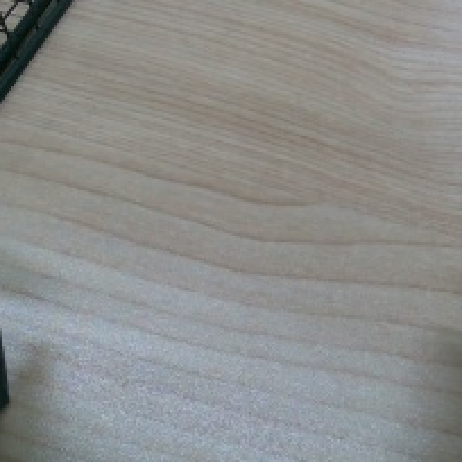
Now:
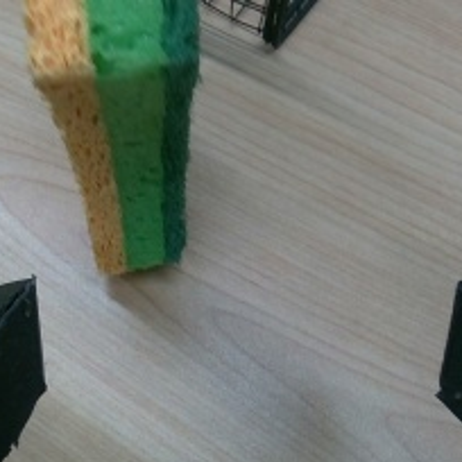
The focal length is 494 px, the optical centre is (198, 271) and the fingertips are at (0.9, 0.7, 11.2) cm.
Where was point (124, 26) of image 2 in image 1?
out of view
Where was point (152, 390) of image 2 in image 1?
out of view
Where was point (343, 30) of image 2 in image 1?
[43, 137]
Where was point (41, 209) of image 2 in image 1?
out of view
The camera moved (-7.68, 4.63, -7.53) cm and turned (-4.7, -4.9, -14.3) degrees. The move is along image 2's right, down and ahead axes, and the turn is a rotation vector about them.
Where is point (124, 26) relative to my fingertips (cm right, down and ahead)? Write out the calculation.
Same point in image 1: out of view, so can't triangulate
Estimated depth ≈ 7.3 cm
Right of the camera = (x - centre x) · depth / focal length = (124 - 198) · 7.3 / 494 = -1.1 cm
Down from the camera = (y - centre y) · depth / focal length = (26 - 271) · 7.3 / 494 = -3.6 cm
Offset = (right, down, depth) - fingertips = (-1.1, -3.6, 7.3) - (0.9, 0.7, 11.2) = (-2.0, -4.3, -3.9) cm
If I closed now, would that point be between the fingertips? no
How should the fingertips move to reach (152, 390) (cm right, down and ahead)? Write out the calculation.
Same point in image 1: out of view, so can't triangulate
Estimated depth ≈ 14.4 cm
Right of the camera = (x - centre x) · depth / focal length = (152 - 198) · 14.4 / 494 = -1.3 cm
Down from the camera = (y - centre y) · depth / focal length = (390 - 271) · 14.4 / 494 = 3.5 cm
Offset = (right, down, depth) - fingertips = (-1.3, 3.5, 14.4) - (0.9, 0.7, 11.2) = (-2.2, 2.8, 3.2) cm
If I closed now, would that point be between the fingertips? no
